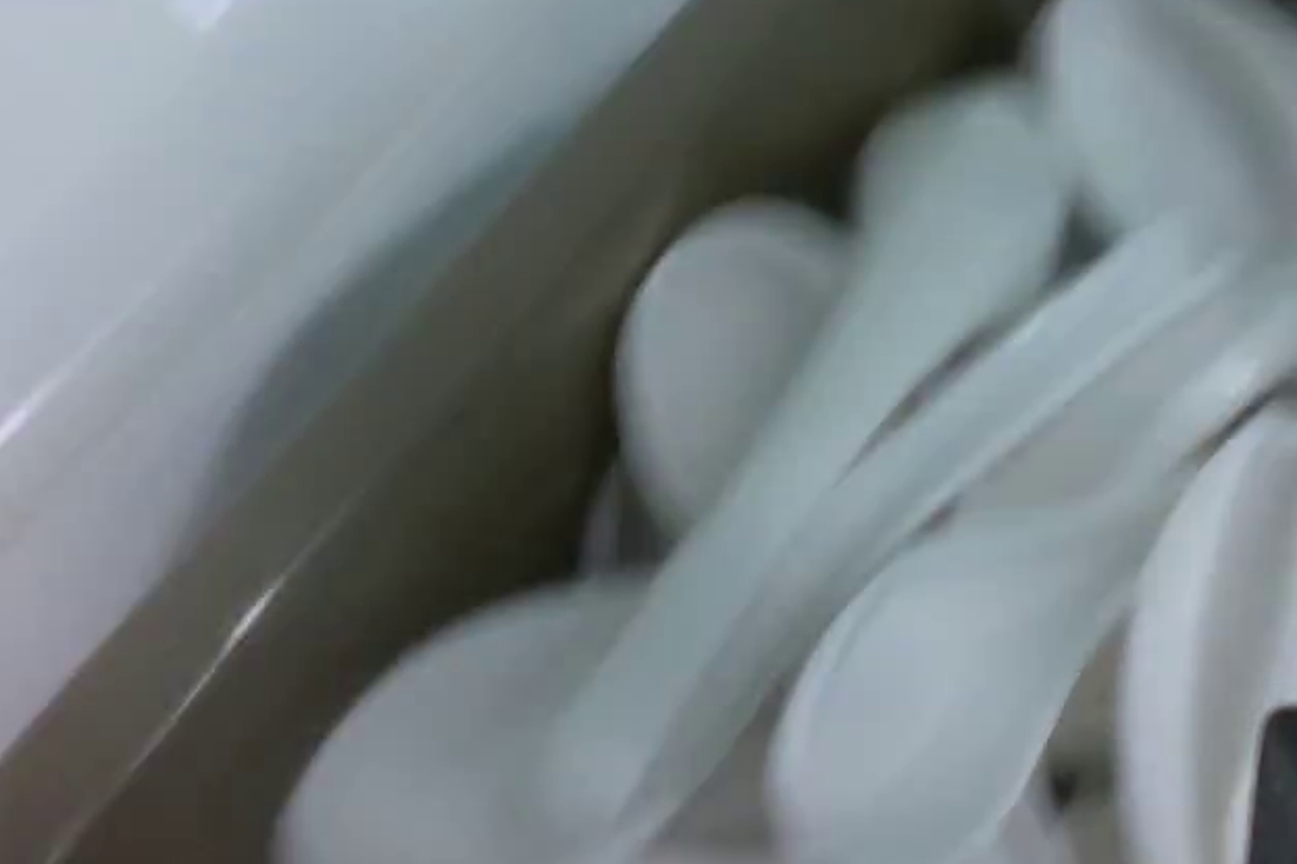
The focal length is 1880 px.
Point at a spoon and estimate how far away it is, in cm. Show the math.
Position in the image: (750, 273)
Opposite edges: (629, 472), (793, 204)
Apparent size = √((793 − 629)² + (472 − 204)²) = 314 px
True size ≈ 4.9 cm
Distance from the camera = focal length × true size / apparent size = 1880 × 4.9 / 314 = 29.3 cm
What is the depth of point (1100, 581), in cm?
26.7
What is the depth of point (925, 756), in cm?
25.1
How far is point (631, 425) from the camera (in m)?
0.275
